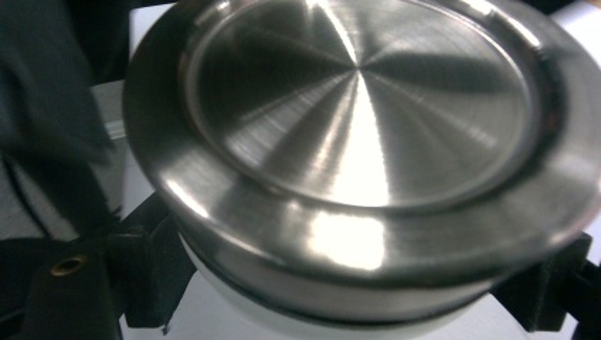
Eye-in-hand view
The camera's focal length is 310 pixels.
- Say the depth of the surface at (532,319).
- approx. 77 mm
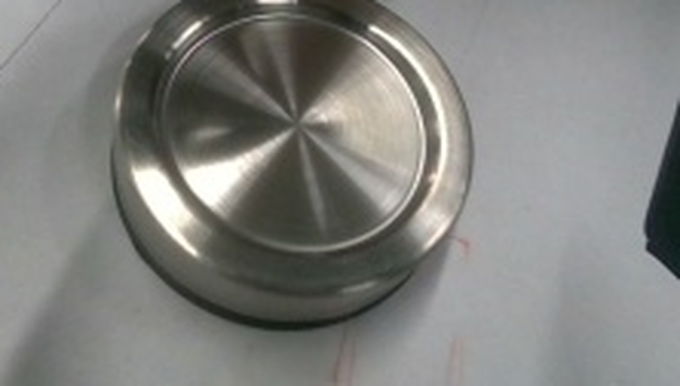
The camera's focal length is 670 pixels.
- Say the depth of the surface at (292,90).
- approx. 133 mm
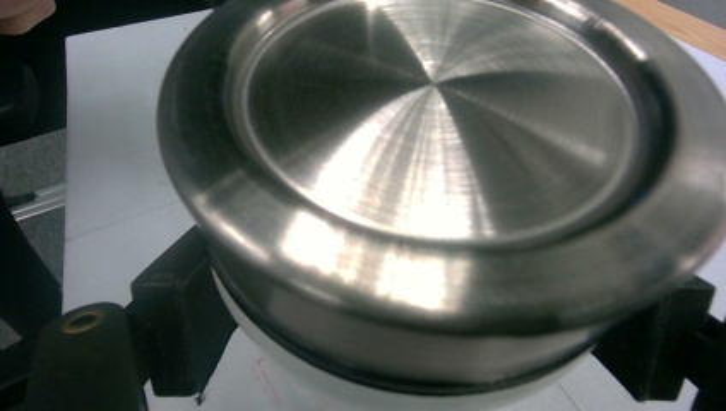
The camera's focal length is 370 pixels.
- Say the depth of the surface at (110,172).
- approx. 246 mm
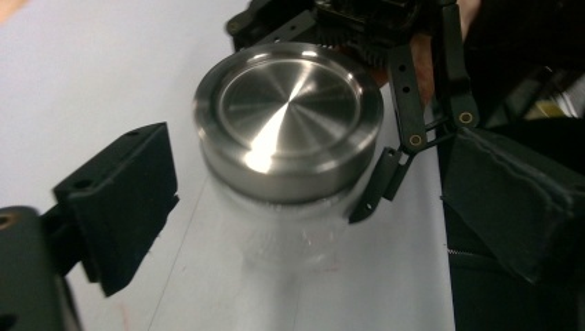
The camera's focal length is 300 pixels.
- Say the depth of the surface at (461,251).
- approx. 231 mm
